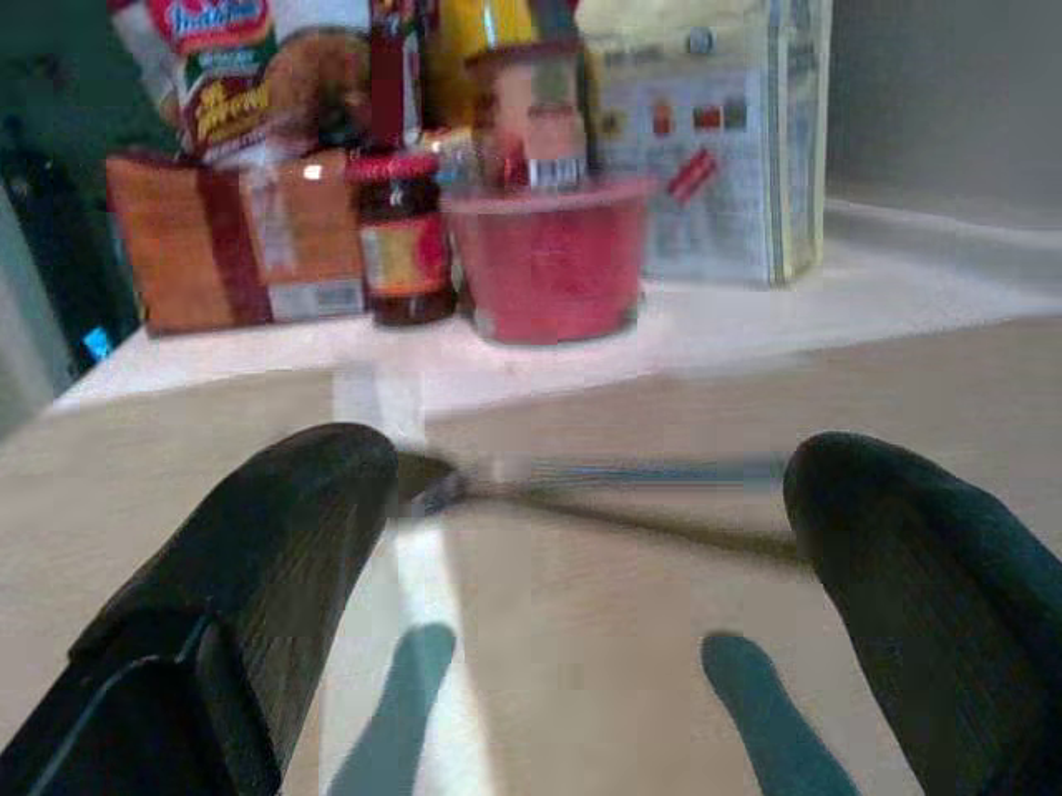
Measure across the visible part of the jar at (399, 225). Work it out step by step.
Physical size ≈ 10.6 cm
Edges: (390, 154), (413, 324)
Size in pixels = √((413 − 390)² + (324 − 154)²) = 172 px
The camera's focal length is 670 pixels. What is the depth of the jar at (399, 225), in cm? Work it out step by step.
Depth = focal length × physical size ÷ size in pixels = 670 × 10.6 ÷ 172 = 41.3 cm
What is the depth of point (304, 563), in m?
0.074
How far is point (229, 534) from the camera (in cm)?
6.7
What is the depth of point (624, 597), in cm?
18.7
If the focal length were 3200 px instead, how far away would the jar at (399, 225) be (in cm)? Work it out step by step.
Depth = focal length × physical size ÷ size in pixels = 3200 × 10.6 ÷ 172 = 197.2 cm
